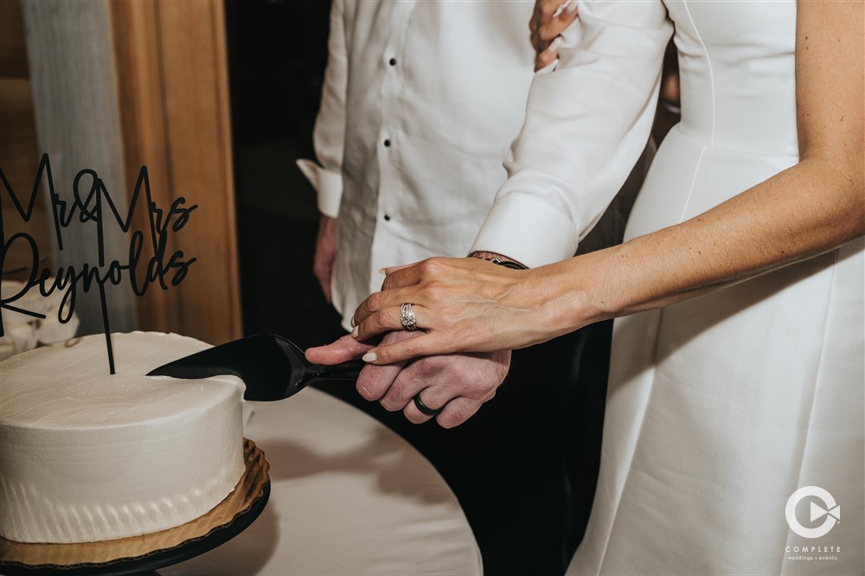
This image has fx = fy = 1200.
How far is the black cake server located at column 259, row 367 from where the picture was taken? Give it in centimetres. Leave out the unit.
99.2

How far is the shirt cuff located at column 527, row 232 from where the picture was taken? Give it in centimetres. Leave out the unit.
108.9

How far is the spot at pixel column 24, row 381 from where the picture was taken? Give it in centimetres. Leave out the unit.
97.4

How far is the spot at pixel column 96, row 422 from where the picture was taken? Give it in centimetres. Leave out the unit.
91.6

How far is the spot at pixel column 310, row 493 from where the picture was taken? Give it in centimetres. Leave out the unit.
115.0

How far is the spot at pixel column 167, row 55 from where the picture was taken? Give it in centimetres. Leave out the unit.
109.7

